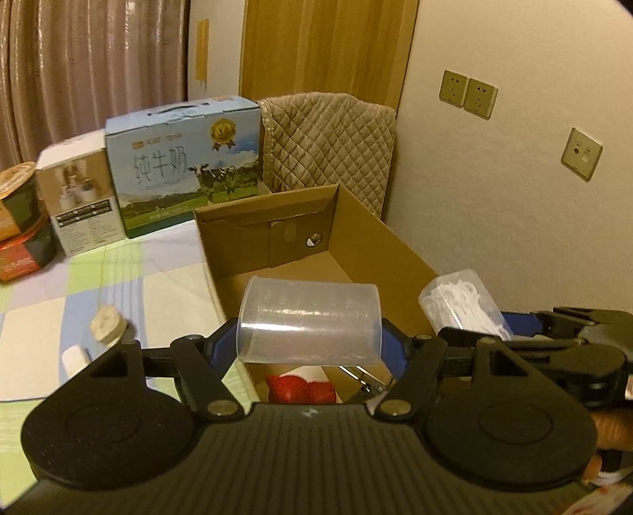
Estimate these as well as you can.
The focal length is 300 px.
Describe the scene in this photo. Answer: A black gripper holds a clear plastic container above an open brown box on a table with a checked cloth. Packaged goods stand at the left of the table, and a chair with a quilted cover is behind it. A pale wall with fittings is on the right, and a shiny curtain hangs at the back left.
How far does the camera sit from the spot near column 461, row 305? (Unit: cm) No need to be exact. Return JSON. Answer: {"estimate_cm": 20}
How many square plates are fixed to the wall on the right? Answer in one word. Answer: Three
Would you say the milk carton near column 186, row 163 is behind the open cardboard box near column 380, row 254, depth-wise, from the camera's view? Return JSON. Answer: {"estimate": true}
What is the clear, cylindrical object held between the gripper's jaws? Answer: It is an empty, see-through plastic container that looks like a cup or tub.
